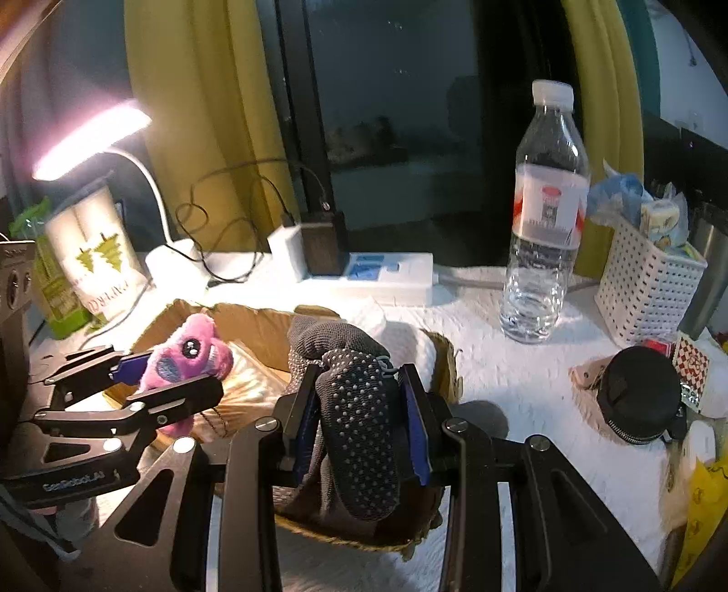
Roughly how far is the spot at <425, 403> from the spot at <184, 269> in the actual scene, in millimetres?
about 386 millimetres

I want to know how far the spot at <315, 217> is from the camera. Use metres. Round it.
about 0.29 metres

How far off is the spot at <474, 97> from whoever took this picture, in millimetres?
about 527 millimetres

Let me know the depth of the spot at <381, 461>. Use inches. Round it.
about 3 inches

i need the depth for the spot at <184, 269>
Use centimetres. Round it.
about 35 centimetres

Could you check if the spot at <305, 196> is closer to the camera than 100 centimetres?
yes

